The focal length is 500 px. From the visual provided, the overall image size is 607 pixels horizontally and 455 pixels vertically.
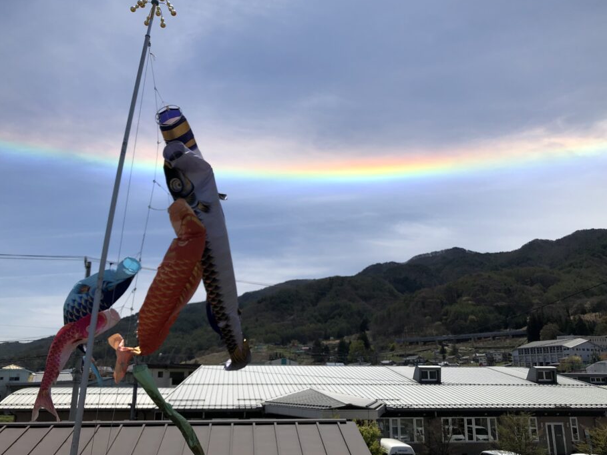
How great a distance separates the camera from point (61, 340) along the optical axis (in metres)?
12.5

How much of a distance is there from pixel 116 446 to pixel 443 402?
2211 cm

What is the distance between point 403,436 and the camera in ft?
92.2

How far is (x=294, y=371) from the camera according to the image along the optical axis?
36.5 meters

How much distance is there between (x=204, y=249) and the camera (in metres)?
8.28

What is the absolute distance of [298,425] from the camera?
32.1 ft

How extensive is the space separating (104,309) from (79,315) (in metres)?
0.68

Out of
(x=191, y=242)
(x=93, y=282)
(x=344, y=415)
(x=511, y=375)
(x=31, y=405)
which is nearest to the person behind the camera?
(x=191, y=242)

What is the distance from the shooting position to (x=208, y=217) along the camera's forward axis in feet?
27.1

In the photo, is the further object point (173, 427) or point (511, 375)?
point (511, 375)

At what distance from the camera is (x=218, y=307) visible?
28.6 feet

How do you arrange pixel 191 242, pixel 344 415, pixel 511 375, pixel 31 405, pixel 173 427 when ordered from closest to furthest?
pixel 191 242
pixel 173 427
pixel 344 415
pixel 31 405
pixel 511 375

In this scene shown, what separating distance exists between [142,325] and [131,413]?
51.7 ft

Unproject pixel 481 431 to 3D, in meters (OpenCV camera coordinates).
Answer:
(10.17, 11.69, 28.52)

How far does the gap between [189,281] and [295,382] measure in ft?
83.9

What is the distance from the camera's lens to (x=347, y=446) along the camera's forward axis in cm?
911

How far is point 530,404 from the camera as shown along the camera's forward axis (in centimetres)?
2757

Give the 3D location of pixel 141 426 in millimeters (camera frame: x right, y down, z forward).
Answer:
(-3070, 3776, 9619)

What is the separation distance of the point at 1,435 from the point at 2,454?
65 cm

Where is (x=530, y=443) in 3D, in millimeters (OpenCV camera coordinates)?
(9363, 8915, 20477)

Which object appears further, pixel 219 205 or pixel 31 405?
pixel 31 405

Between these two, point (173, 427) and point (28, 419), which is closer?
point (173, 427)

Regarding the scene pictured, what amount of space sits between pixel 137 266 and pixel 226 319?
401 centimetres
